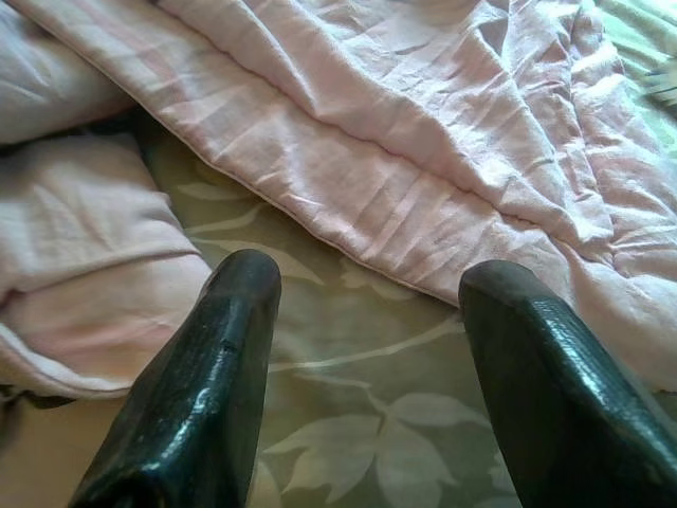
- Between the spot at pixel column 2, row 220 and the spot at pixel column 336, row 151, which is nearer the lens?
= spot at pixel column 2, row 220
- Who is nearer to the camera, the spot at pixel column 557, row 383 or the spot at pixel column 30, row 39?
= spot at pixel column 557, row 383
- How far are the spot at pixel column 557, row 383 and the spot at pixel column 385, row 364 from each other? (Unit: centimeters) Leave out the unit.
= 11.6
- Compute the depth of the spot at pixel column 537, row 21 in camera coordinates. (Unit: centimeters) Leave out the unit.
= 26.4
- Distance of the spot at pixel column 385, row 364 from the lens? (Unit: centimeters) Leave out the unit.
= 17.2
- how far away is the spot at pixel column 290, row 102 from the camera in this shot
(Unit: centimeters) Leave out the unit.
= 19.4
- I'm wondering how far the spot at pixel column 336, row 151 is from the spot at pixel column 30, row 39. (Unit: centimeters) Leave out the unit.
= 12.4
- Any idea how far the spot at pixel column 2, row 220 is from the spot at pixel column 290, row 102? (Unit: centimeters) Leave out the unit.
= 12.0
